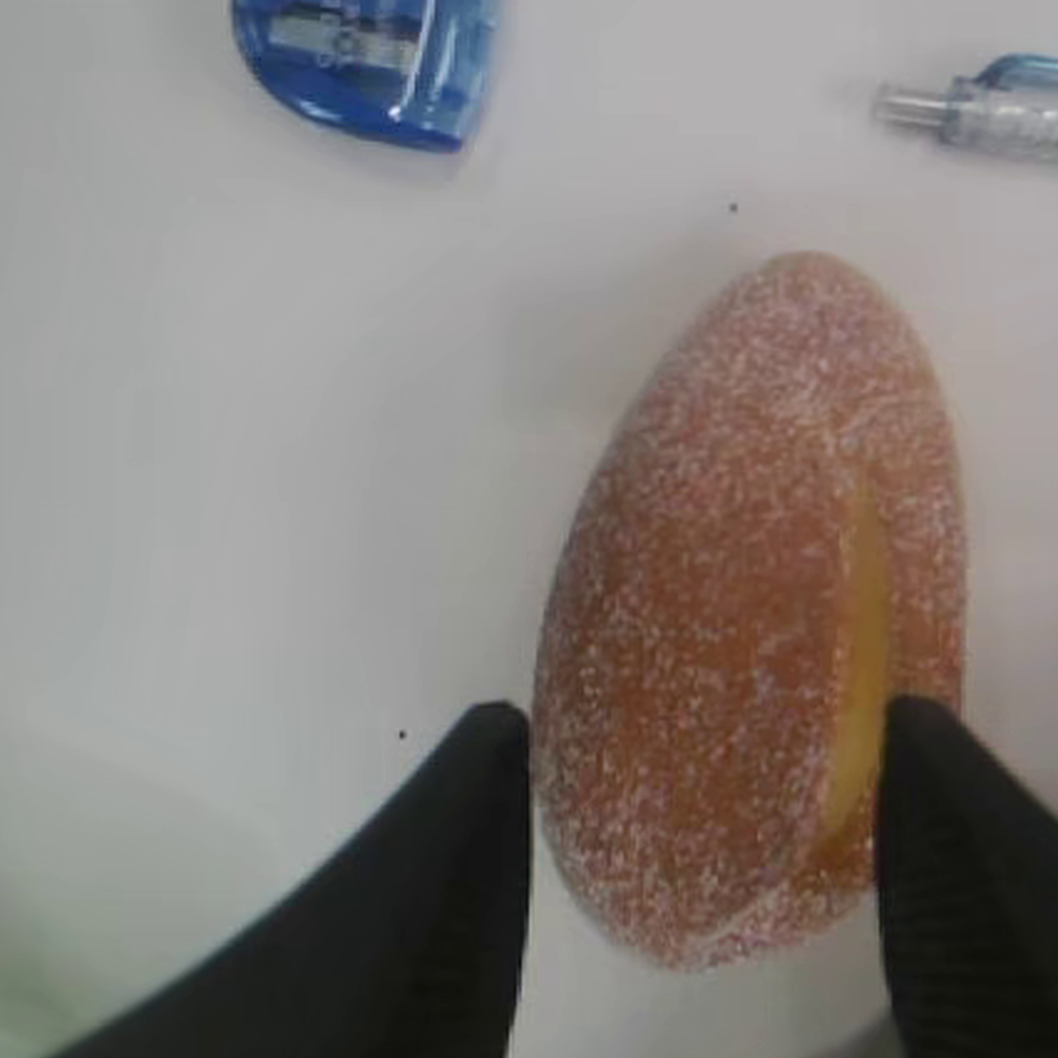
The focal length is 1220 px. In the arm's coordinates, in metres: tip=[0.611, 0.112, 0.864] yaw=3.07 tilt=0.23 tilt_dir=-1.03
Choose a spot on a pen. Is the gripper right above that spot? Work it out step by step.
Pen: at (1051, 110)
Spot straight below the gripper: (739, 656)
Gap right in the image ≈ 0.044 m
Gap up in the image ≈ 0.074 m
Image right, in the arm's axes = (cos(yaw), sin(yaw)) = (cos(3.07), sin(3.07)) = (-0.997, 0.072)
Image up, in the arm's axes = (-sin(yaw), cos(yaw)) = (-0.072, -0.997)
Move = gap right × image right + gap up × image up = 0.044 × (-0.997, 0.072) + 0.074 × (-0.072, -0.997) = (-0.049, -0.071) m
New position = tip + move = (0.611, 0.112) + (-0.049, -0.071) = (0.562, 0.041) m
Distance to move = √((-0.049)² + (-0.071)²) = 0.086 m
Lined up (within 0.02 m)? 0.086 ≥ 0.02, so no
